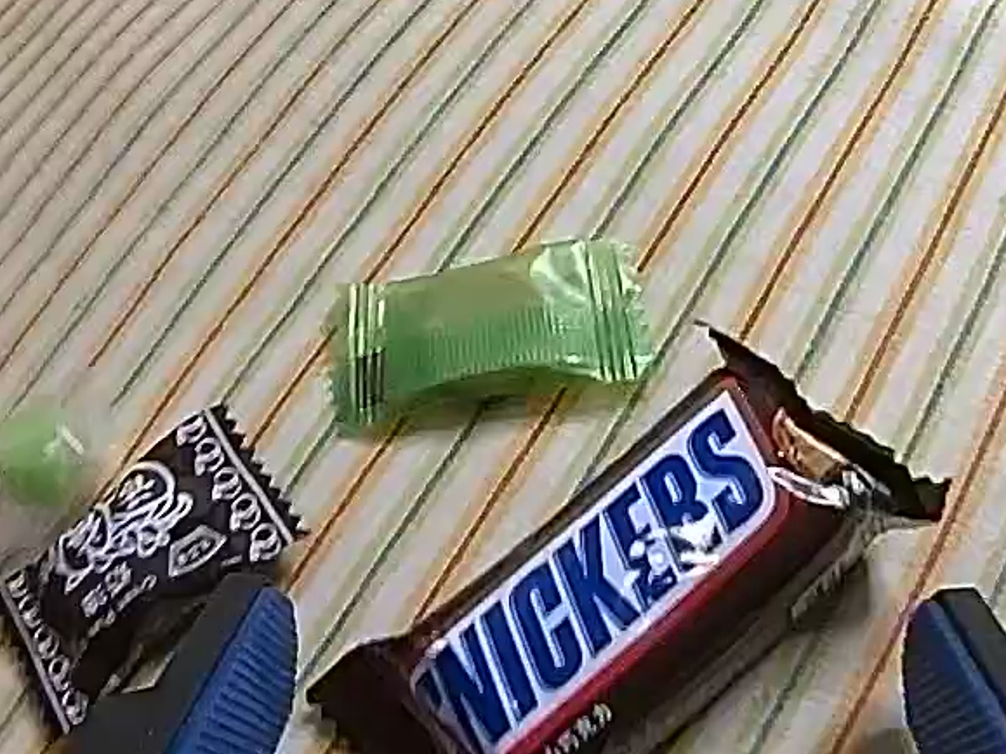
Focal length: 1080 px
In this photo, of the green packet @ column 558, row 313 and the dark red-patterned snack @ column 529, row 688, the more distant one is the green packet.
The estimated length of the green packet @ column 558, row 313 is 1.9 in.
